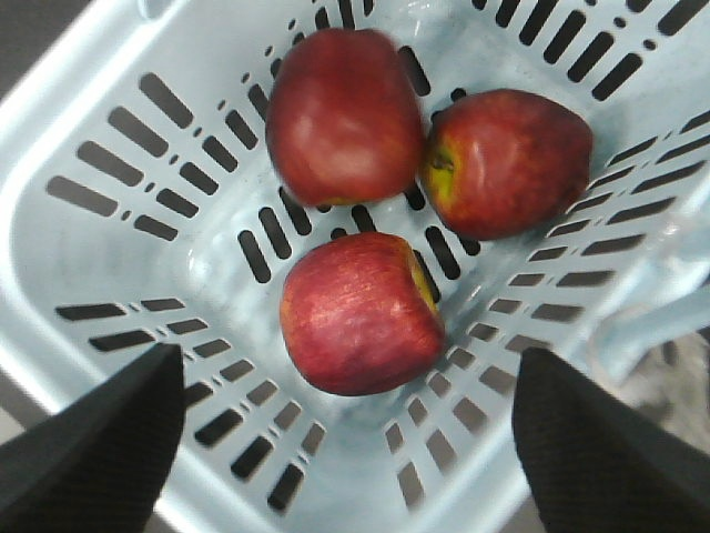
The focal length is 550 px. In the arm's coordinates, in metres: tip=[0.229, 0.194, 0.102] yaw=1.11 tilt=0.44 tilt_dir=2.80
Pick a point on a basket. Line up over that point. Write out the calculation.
Basket: at (151, 224)
Spot straight below the gripper: (363, 334)
Error right in the picture ≈ -0.109 m
Error up in the picture ≈ 0.050 m
Picture right, in the arm's axes = (cos(yaw), sin(yaw)) = (cos(1.11), sin(1.11)) = (0.445, 0.896)
Picture up, in the arm's axes = (-sin(yaw), cos(yaw)) = (-0.896, 0.445)
Move = error right × picture right + error up × picture up = -0.109 × (0.445, 0.896) + 0.050 × (-0.896, 0.445) = (-0.093, -0.075) m
New position = tip + move = (0.229, 0.194) + (-0.093, -0.075) = (0.136, 0.119) m
Distance to move = √((-0.093)² + (-0.075)²) = 0.119 m
Lined up before the move (within 0.02 m)? 0.119 ≥ 0.02, so no
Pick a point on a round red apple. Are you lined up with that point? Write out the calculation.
Round red apple: at (344, 116)
Spot straight below the gripper: (363, 334)
Error right in the picture ≈ -0.010 m
Error up in the picture ≈ 0.093 m
Picture right, in the arm's axes = (cos(yaw), sin(yaw)) = (cos(1.11), sin(1.11)) = (0.445, 0.896)
Picture up, in the arm's axes = (-sin(yaw), cos(yaw)) = (-0.896, 0.445)
Move = error right × picture right + error up × picture up = -0.010 × (0.445, 0.896) + 0.093 × (-0.896, 0.445) = (-0.088, 0.032) m
New position = tip + move = (0.229, 0.194) + (-0.088, 0.032) = (0.141, 0.226) m
Distance to move = √((-0.088)² + 0.032²) = 0.094 m
Lined up (within 0.02 m)? 0.094 ≥ 0.02, so no
